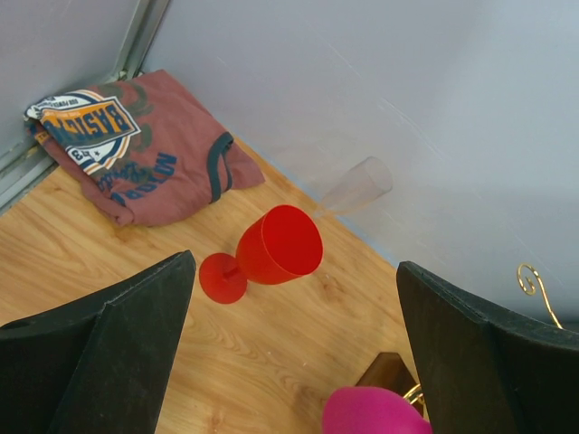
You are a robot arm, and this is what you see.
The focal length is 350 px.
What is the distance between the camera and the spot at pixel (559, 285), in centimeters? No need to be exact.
Close to 69 cm.
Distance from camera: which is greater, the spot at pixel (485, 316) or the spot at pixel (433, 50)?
Probably the spot at pixel (433, 50).
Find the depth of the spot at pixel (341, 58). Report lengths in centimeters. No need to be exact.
The camera is 49 cm from the spot at pixel (341, 58).
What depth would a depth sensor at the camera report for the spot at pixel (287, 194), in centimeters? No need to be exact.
66 cm or so.
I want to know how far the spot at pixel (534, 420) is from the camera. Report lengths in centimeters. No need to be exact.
The depth is 7 cm.
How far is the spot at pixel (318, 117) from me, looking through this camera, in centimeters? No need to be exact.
Roughly 57 cm.
